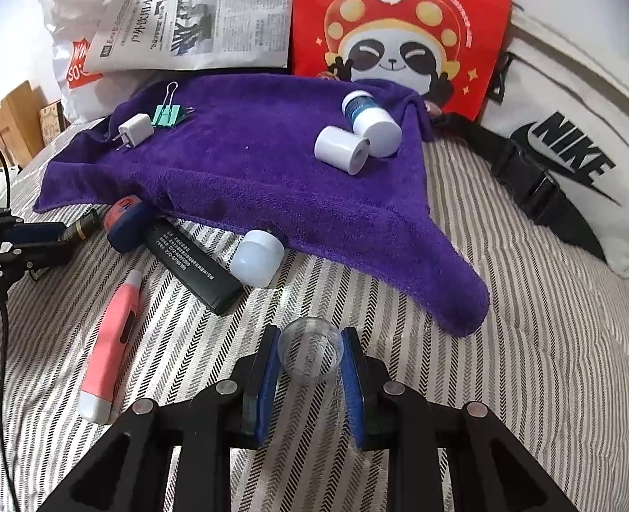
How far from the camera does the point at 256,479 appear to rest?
8.4cm

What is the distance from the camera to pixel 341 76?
0.262m

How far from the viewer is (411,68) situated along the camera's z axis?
23.4 centimetres

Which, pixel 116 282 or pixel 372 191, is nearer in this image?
pixel 116 282

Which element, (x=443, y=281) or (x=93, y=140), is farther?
(x=93, y=140)

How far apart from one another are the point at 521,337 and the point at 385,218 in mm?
113

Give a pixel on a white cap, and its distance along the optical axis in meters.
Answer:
[258,257], 0.130 meters

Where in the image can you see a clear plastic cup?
(311, 353)

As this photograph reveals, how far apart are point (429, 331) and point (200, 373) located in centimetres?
11.4

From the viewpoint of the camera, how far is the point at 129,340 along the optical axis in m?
0.118

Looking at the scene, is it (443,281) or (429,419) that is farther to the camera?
(443,281)

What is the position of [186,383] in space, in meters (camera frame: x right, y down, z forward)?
(-0.059, 0.058, 0.108)

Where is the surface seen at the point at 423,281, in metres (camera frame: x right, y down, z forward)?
(0.054, 0.012, 0.129)

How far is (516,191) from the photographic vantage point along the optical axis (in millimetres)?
202

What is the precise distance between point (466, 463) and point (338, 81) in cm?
31.8

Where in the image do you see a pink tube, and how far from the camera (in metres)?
[113, 340], 0.105 metres

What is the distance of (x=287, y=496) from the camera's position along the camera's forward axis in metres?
0.080

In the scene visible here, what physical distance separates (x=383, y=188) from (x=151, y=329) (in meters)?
0.173

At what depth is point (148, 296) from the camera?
13.4 cm

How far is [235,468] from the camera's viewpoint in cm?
8.7
